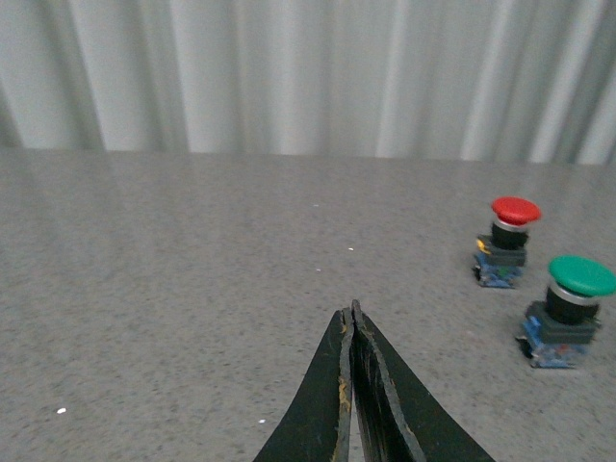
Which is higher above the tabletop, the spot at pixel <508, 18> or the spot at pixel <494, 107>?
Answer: the spot at pixel <508, 18>
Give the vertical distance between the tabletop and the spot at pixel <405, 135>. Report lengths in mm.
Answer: 43 millimetres
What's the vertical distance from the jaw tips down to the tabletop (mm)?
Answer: 140 millimetres
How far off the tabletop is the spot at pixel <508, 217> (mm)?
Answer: 71 millimetres
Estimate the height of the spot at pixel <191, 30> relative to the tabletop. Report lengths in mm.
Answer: 196 millimetres
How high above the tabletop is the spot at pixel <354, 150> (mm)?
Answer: 16 millimetres
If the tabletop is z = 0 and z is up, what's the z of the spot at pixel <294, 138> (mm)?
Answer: 34 millimetres
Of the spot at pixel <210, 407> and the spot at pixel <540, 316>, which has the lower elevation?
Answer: the spot at pixel <210, 407>
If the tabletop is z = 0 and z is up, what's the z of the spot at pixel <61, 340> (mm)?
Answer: 0 millimetres
